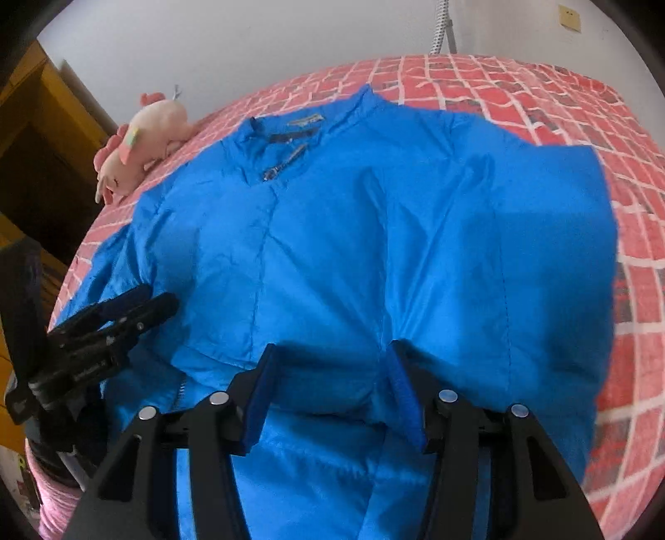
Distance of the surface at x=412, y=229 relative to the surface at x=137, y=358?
Straight line: 207 millimetres.
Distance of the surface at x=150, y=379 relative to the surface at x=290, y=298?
Straight line: 123 millimetres.
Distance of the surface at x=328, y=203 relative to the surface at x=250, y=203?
Straight line: 65 millimetres.
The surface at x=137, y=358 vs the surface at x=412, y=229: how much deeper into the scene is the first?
Roughly 21 millimetres.
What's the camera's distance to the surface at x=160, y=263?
Somewhere near 182 millimetres.
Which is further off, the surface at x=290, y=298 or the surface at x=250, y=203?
The surface at x=250, y=203 is further.
